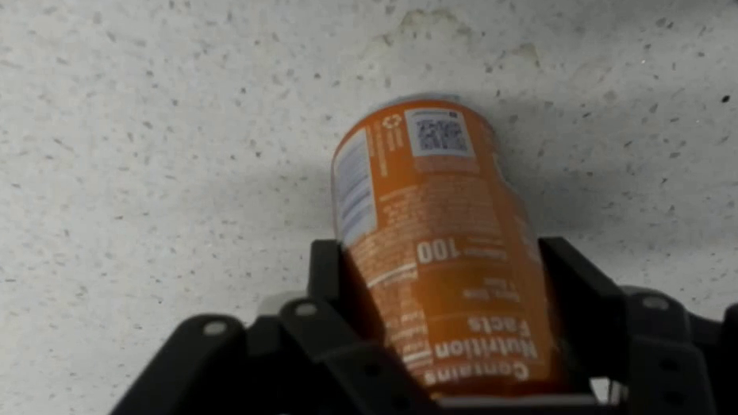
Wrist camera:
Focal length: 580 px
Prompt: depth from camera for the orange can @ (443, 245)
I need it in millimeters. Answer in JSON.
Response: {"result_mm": 132}

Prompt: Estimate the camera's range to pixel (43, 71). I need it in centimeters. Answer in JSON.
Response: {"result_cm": 15.9}

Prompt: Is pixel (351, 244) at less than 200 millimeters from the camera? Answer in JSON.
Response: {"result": true}

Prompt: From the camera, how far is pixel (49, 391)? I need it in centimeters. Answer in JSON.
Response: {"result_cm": 26.7}

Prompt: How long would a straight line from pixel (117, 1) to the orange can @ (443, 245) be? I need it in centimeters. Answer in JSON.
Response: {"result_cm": 10.5}

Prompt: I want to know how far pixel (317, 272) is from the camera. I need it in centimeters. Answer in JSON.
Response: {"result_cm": 14.2}

